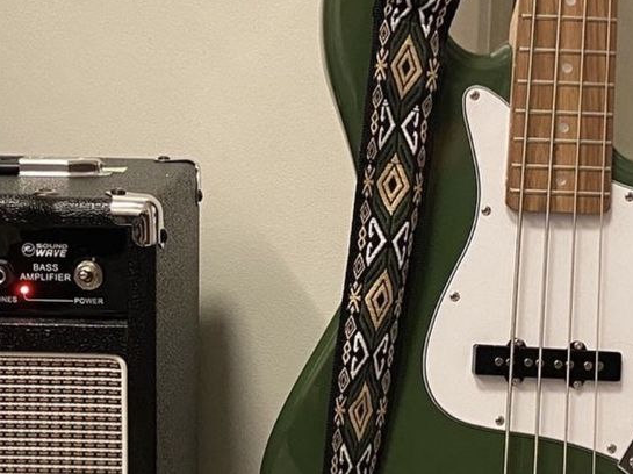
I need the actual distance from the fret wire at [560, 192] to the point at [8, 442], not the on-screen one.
about 36.4 centimeters

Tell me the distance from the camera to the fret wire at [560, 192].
about 114.4 centimeters

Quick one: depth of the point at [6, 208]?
about 106.2 centimeters

